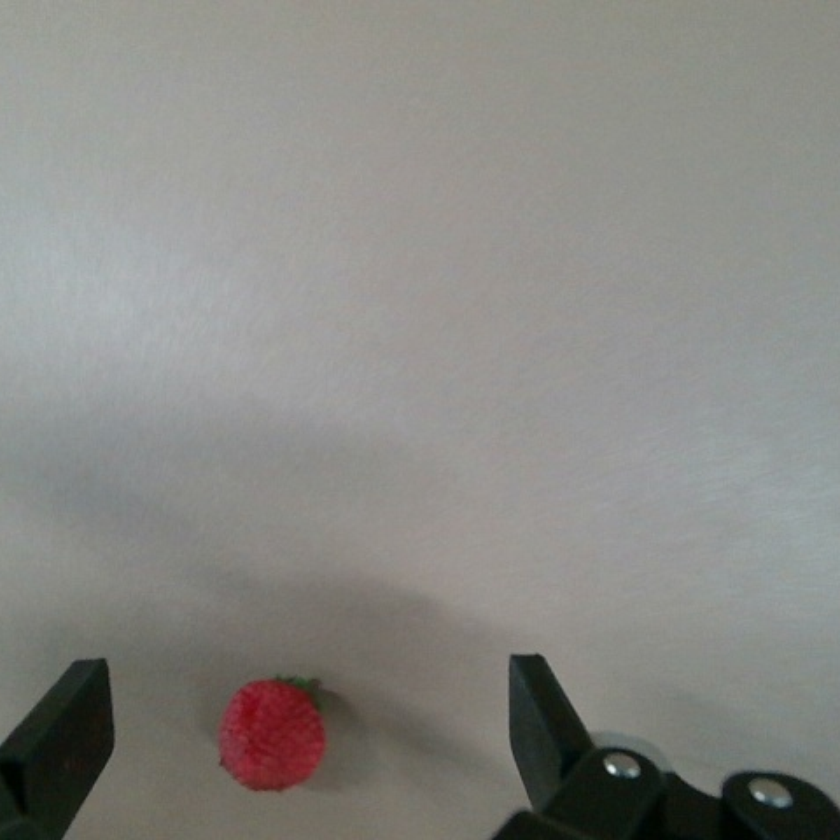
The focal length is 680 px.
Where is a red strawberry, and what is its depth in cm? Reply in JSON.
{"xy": [272, 730], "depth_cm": 18.6}
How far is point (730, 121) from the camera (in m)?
0.20
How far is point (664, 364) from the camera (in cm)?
19.7
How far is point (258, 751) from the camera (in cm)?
18.4
